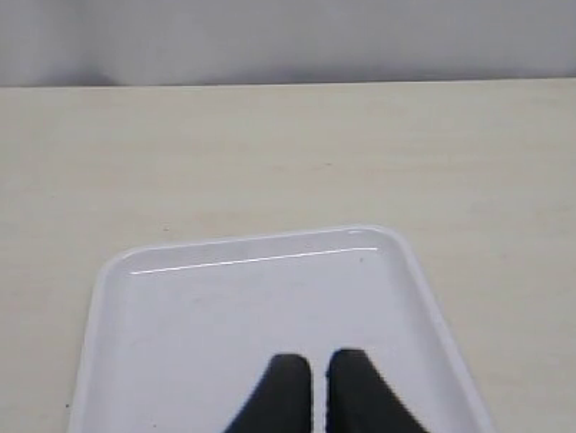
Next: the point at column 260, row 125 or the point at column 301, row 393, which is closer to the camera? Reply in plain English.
Between the point at column 260, row 125 and the point at column 301, row 393, the lens is nearest to the point at column 301, row 393.

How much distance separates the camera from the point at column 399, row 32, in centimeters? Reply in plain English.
The distance between the camera and the point at column 399, row 32 comes out to 63.1cm.

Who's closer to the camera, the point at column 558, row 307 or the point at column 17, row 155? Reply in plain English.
Comparing the point at column 558, row 307 and the point at column 17, row 155, the smaller distance from the camera belongs to the point at column 558, row 307.

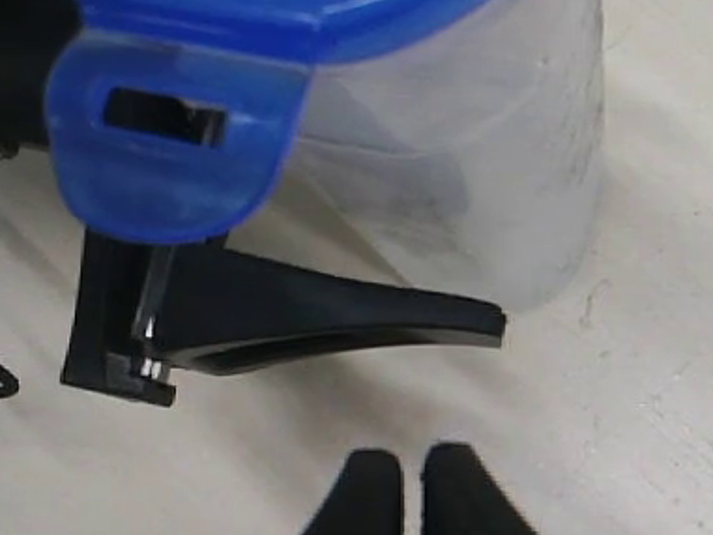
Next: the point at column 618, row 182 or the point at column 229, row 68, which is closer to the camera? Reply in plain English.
Between the point at column 618, row 182 and the point at column 229, row 68, the lens is nearest to the point at column 229, row 68.

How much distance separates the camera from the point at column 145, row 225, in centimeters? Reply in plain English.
The distance between the camera and the point at column 145, row 225 comes out to 12.0cm.

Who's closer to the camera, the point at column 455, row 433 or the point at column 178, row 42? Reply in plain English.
Comparing the point at column 455, row 433 and the point at column 178, row 42, the smaller distance from the camera belongs to the point at column 178, row 42.

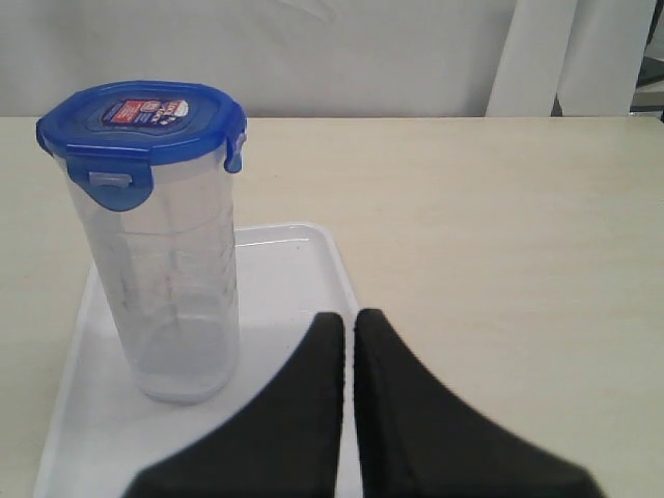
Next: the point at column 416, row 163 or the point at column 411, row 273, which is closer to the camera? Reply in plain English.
Between the point at column 416, row 163 and the point at column 411, row 273, the lens is nearest to the point at column 411, row 273.

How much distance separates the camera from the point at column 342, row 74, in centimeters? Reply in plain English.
The distance between the camera and the point at column 342, row 74 comes out to 69.0cm.

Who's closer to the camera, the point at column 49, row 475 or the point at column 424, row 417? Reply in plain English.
Comparing the point at column 49, row 475 and the point at column 424, row 417, the smaller distance from the camera belongs to the point at column 424, row 417.

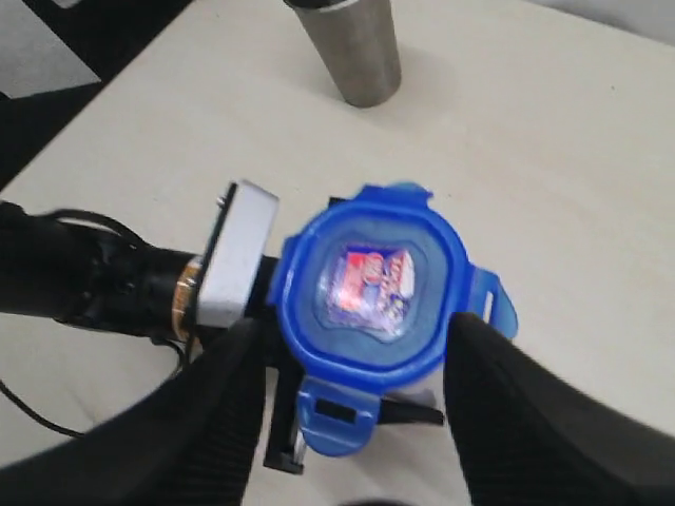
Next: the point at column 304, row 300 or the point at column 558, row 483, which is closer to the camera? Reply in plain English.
Between the point at column 304, row 300 and the point at column 558, row 483, the lens is nearest to the point at column 558, row 483.

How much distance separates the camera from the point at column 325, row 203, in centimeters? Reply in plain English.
The distance between the camera and the point at column 325, row 203 comes out to 47.0cm.

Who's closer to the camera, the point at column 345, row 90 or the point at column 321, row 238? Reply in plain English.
Comparing the point at column 345, row 90 and the point at column 321, row 238, the smaller distance from the camera belongs to the point at column 321, row 238.

